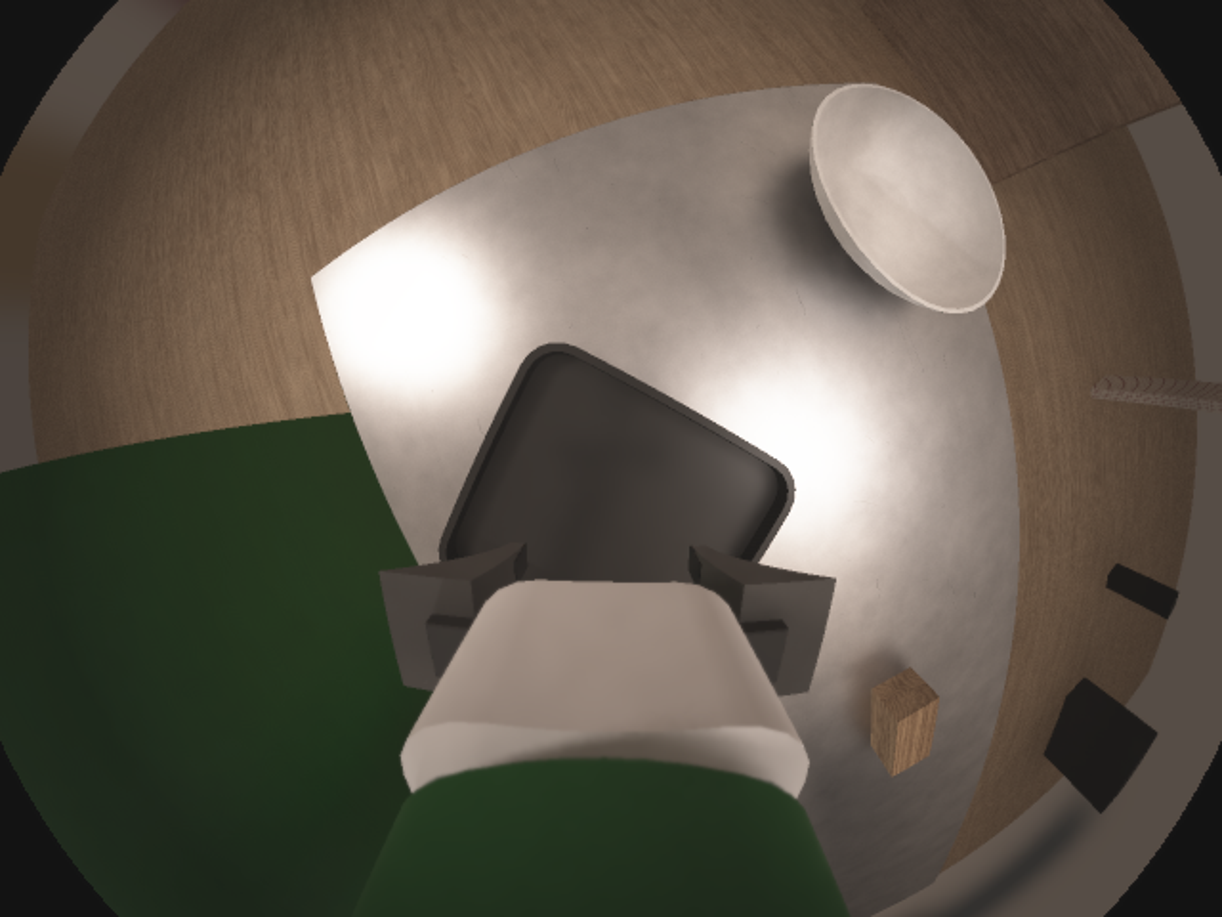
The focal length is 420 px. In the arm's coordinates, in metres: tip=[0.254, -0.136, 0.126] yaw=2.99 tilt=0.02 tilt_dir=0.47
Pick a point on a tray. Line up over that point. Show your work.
Tray: pixel (611, 478)
Going straight down, the gripper lands at: (611, 493)
Error right in the picture ≈ -0.001 m
Error up in the picture ≈ 0.010 m
Picture right, in the arm's axes = (cos(yaw), sin(yaw)) = (cos(2.99), sin(2.99)) = (-0.989, 0.151)
Picture up, in the arm's axes = (-sin(yaw), cos(yaw)) = (-0.151, -0.989)
Move = error right · picture right + error up · picture up = -0.001 · (-0.989, 0.151) + 0.010 · (-0.151, -0.989) = (-0.001, -0.010) m
New position = tip + move = (0.254, -0.136) + (-0.001, -0.010) = (0.253, -0.146) m
Distance to move = √((-0.001)² + (-0.010)²) = 0.010 m
Lined up before moving (within 0.02 m)? 0.010 < 0.02, so yes
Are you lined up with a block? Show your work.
Block: pixel (904, 721)
Going straight down, the gripper lands at: (611, 493)
Error right in the picture ≈ 0.260 m
Error up in the picture ≈ -0.197 m
Picture right, in the arm's axes = (cos(yaw), sin(yaw)) = (cos(2.99), sin(2.99)) = (-0.989, 0.151)
Picture up, in the arm's axes = (-sin(yaw), cos(yaw)) = (-0.151, -0.989)
Move = error right · picture right + error up · picture up = 0.260 · (-0.989, 0.151) + (-0.197) · (-0.151, -0.989) = (-0.227, 0.234) m
New position = tip + move = (0.254, -0.136) + (-0.227, 0.234) = (0.027, 0.098) m
Distance to move = √((-0.227)² + 0.234²) = 0.326 m
Lined up (within 0.02 m)? 0.326 ≥ 0.02, so no
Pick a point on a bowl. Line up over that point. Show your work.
Bowl: pixel (907, 197)
Going straight down, the gripper lands at: (611, 493)
Error right in the picture ≈ 0.236 m
Error up in the picture ≈ 0.241 m
Picture right, in the arm's axes = (cos(yaw), sin(yaw)) = (cos(2.99), sin(2.99)) = (-0.989, 0.151)
Picture up, in the arm's axes = (-sin(yaw), cos(yaw)) = (-0.151, -0.989)
Move = error right · picture right + error up · picture up = 0.236 · (-0.989, 0.151) + 0.241 · (-0.151, -0.989) = (-0.270, -0.203) m
New position = tip + move = (0.254, -0.136) + (-0.270, -0.203) = (-0.016, -0.339) m
Distance to move = √((-0.270)² + (-0.203)²) = 0.338 m
Lined up before moving (within 0.02 m)? 0.338 ≥ 0.02, so no
